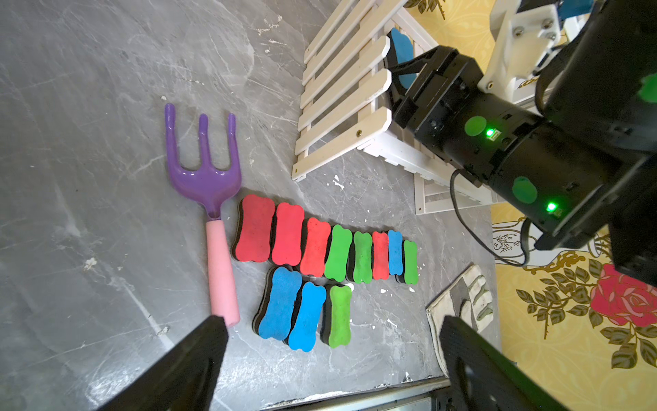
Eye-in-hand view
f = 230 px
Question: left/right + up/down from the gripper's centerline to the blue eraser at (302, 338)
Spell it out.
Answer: three centimetres to the left, eighteen centimetres down

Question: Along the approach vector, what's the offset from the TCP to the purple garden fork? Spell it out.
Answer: seventeen centimetres

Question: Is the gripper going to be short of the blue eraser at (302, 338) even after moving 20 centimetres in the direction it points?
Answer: nope

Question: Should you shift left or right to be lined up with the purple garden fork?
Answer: left

